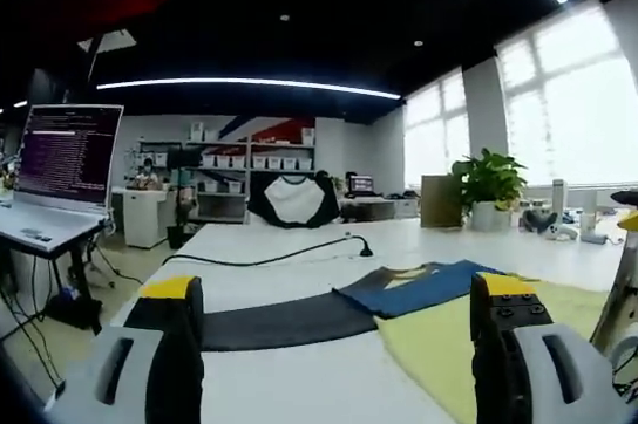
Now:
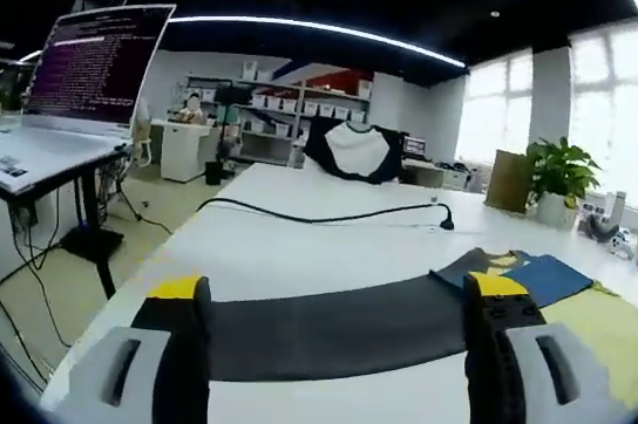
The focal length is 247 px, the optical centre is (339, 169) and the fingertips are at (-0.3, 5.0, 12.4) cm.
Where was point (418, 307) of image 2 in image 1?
[316, 312]
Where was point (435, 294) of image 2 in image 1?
[333, 304]
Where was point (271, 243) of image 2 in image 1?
[220, 284]
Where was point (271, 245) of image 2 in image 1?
[217, 282]
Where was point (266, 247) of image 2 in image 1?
[214, 284]
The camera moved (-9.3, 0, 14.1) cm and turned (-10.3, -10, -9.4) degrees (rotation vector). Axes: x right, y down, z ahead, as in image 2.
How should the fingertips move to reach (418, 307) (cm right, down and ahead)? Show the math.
In image 1: (316, 312)
Lens distortion: too large to triangulate
Depth by eye: about 23.5 cm
Right of the camera: about 8.8 cm
Down from the camera: about 15.5 cm
Offset = (right, down, depth) - fingertips = (8.8, 15.5, 23.5) - (-0.3, 5.0, 12.4) = (9.1, 10.5, 11.1) cm
Between the fingers? no
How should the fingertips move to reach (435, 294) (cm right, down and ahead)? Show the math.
In image 1: (333, 304)
Lens distortion: too large to triangulate
Depth by eye: about 26.2 cm
Right of the camera: about 12.0 cm
Down from the camera: about 15.6 cm
Offset = (right, down, depth) - fingertips = (12.0, 15.6, 26.2) - (-0.3, 5.0, 12.4) = (12.3, 10.6, 13.8) cm
Between the fingers? no
